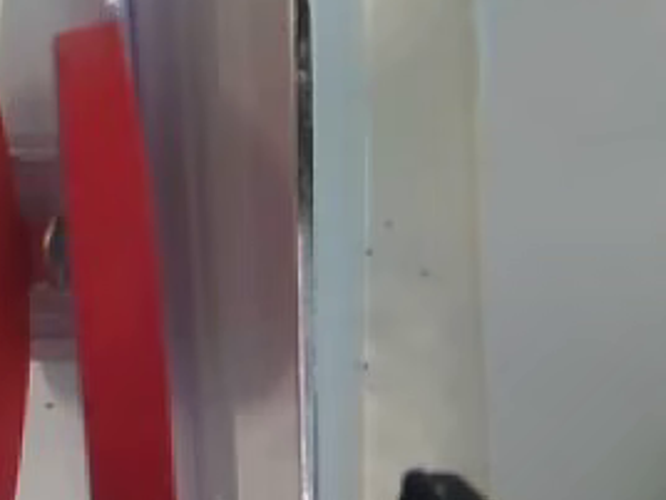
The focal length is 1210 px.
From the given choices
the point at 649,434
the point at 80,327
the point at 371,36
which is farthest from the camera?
the point at 649,434

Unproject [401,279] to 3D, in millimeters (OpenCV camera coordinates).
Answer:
(11, 5, 203)

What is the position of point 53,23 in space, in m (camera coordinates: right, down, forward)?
(-0.044, -0.036, 0.187)

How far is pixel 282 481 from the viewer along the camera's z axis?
0.705ft

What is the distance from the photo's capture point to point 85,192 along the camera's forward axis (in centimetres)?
12.0

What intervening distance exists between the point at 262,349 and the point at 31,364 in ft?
0.135

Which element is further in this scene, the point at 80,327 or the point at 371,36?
the point at 371,36

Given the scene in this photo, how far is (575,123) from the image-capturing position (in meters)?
0.194

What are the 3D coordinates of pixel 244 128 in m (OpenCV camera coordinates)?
(-0.014, -0.019, 0.194)

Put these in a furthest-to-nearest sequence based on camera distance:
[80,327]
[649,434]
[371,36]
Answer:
[649,434]
[371,36]
[80,327]

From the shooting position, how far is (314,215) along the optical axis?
199 mm

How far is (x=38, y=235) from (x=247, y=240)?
3.4 cm

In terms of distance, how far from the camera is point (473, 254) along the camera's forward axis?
201 mm

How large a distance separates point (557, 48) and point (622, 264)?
37 mm

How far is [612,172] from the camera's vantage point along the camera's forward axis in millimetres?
197

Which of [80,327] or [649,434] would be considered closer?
[80,327]

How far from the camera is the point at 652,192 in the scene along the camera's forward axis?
19.8cm

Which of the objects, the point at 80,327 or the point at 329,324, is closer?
the point at 80,327

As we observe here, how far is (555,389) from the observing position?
209mm

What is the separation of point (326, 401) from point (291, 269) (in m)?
0.025

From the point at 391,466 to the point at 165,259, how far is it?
0.054 metres

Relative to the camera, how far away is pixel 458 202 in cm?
19.8

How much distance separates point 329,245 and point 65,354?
1.96 inches
